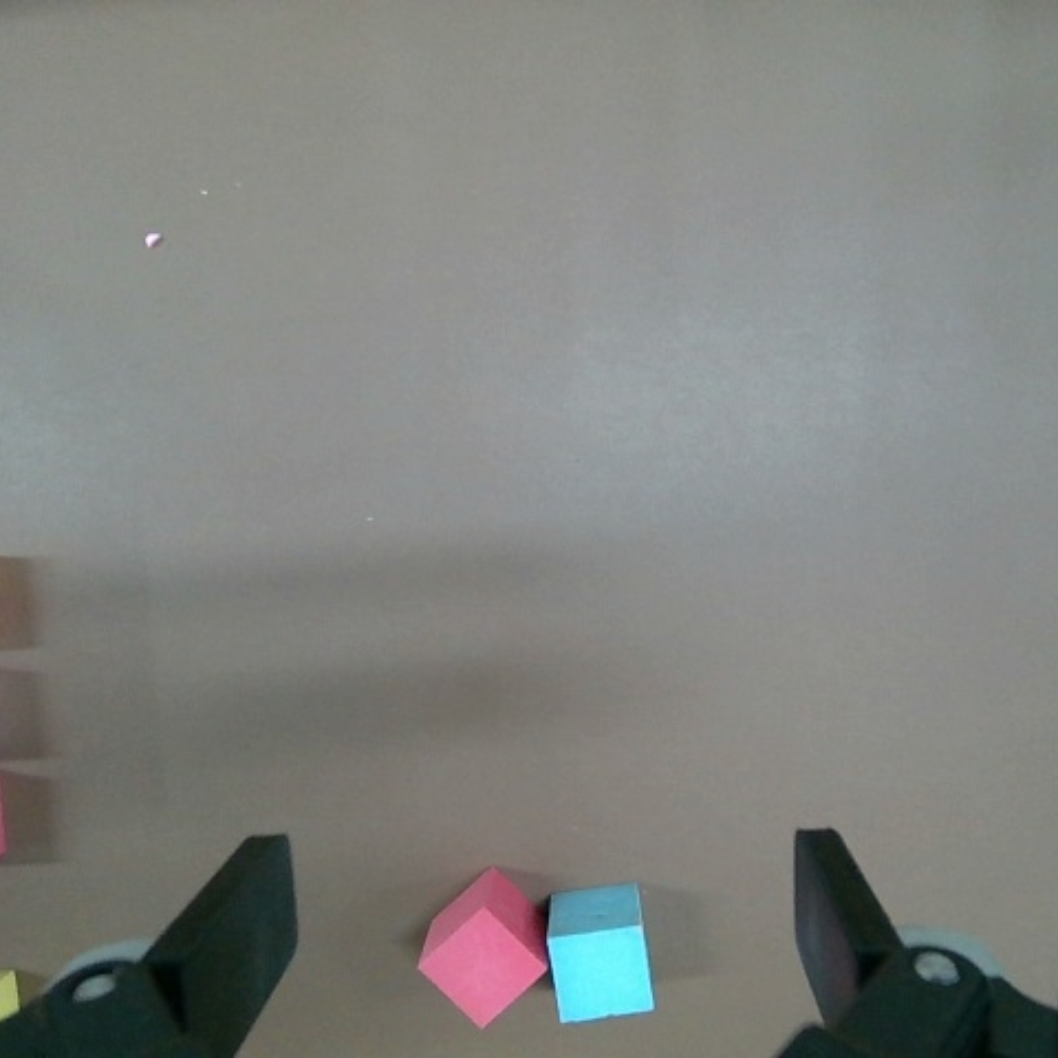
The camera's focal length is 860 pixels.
[request] In camera terms, the target is the blue block at (598, 955): what left/right, up/down and forward/back move should the tilted red block at (483, 946) make to get there?
[reply] Right by 73mm / down by 8mm / forward by 5mm
[request] Would the tilted red block at (483, 946) be too wide for fingers opened to 100mm? Yes or no?
[reply] No
[request] Is the blue block at (598, 955) too wide for gripper fingers that max out at 100mm? Yes or no?
[reply] No
